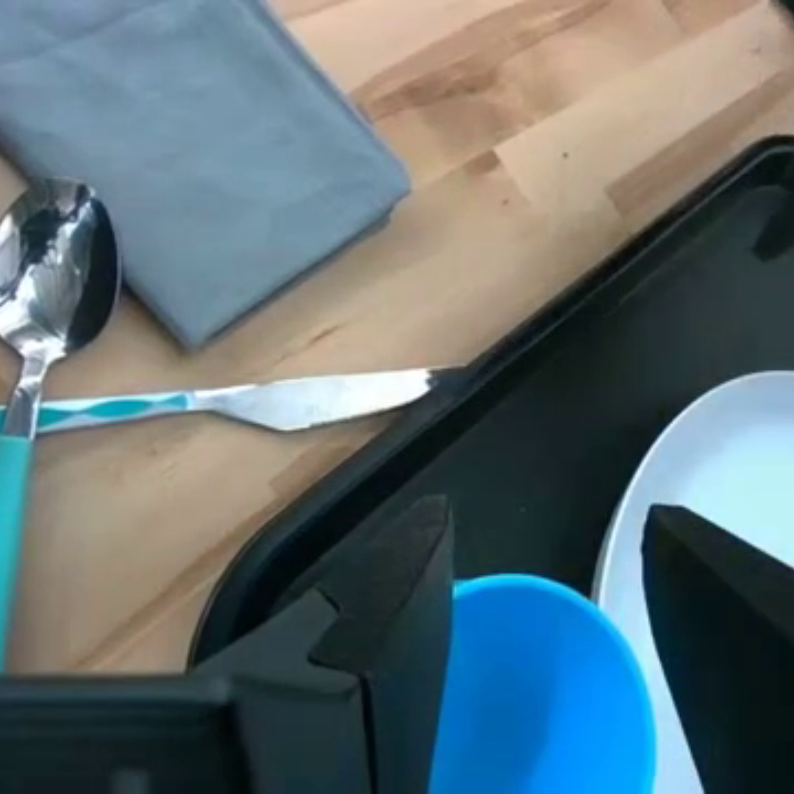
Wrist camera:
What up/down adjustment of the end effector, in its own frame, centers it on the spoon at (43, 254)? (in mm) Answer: Move the gripper 23 millimetres up.
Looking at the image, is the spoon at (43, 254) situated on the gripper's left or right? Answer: Left, I think.
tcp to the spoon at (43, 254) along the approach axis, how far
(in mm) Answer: 130 millimetres from the fingertips.
